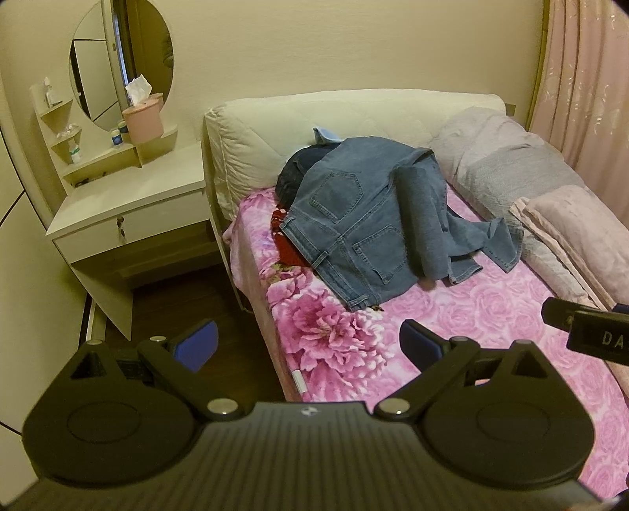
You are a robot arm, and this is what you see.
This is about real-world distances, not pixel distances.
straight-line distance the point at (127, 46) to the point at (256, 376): 328 cm
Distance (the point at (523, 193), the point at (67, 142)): 166 cm
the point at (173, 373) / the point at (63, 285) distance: 140 cm
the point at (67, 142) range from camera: 78 cm
